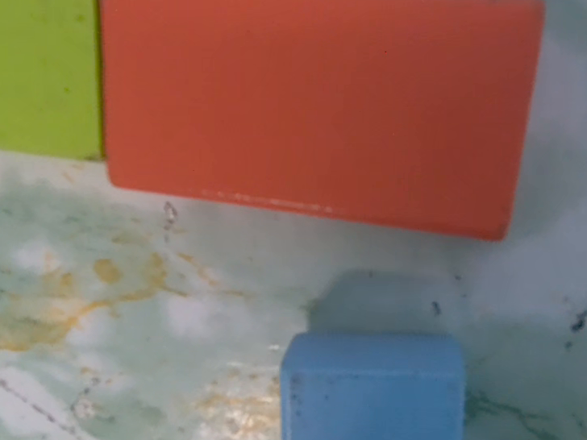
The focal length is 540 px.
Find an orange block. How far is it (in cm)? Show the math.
Pixel: (330, 97)
Edge pixels: (104, 82), (526, 118)
Size in the image = sqrt((526 - 104)^2 + (118 - 82)^2) = 424 px
Physical size ≈ 6.0 cm
Depth = focal length * physical size / size in the image = 540 * 6.0 / 424 = 7.6 cm
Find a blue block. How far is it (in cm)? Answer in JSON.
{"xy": [368, 389], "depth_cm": 8.2}
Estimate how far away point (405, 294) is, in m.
0.095
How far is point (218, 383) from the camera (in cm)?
10.5
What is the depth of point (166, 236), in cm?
9.9
